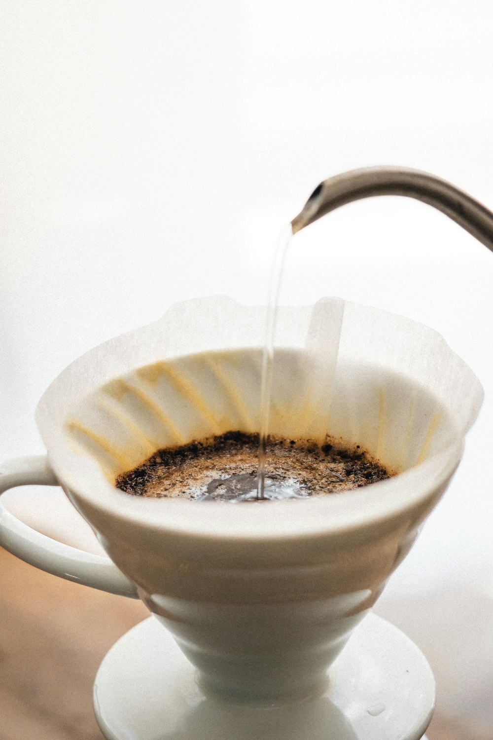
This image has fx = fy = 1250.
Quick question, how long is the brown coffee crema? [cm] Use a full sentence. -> Along its longest axis, the brown coffee crema measures 8 cm.
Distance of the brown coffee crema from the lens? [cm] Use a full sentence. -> The brown coffee crema has a depth from the camera of 35 cm.
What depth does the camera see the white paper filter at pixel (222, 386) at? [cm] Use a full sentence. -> The camera is separated from the white paper filter at pixel (222, 386) by 36 cm.
